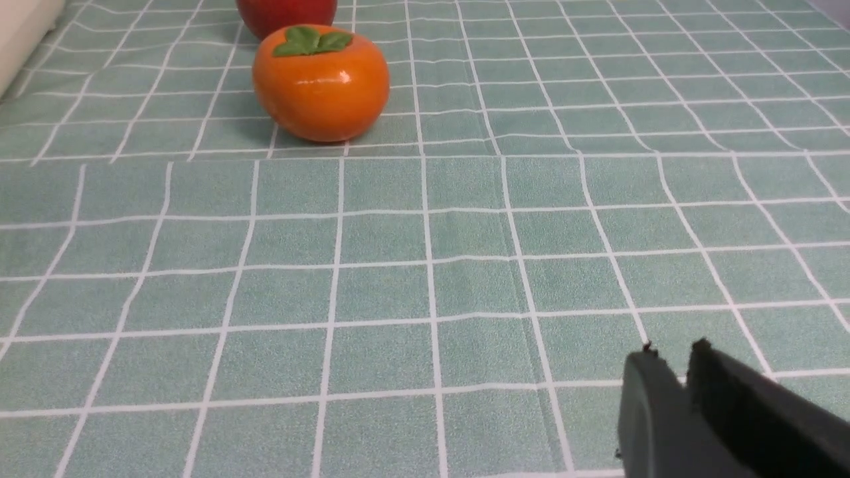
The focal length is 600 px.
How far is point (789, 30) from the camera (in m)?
0.517
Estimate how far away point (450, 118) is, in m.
0.416
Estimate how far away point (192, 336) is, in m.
0.275
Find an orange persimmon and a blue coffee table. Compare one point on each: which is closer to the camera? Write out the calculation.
Orange persimmon: at (320, 82), depth: about 35.0 cm
Blue coffee table: at (465, 266), depth: about 30.7 cm
Compare the depths: 30.7 < 35.0
Closer: blue coffee table
